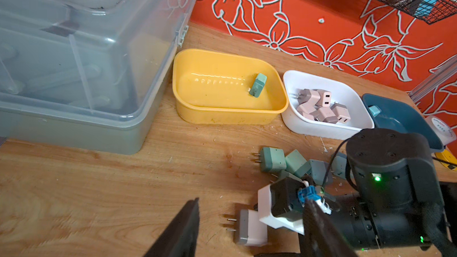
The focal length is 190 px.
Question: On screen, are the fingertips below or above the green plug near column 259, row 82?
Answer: below

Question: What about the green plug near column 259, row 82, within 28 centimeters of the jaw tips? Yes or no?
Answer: no

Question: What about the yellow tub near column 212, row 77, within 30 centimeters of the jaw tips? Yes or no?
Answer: no

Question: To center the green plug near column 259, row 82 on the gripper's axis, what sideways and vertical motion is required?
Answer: right 2.7 centimeters, down 8.3 centimeters

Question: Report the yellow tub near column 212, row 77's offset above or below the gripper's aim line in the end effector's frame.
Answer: down 7.8 centimeters

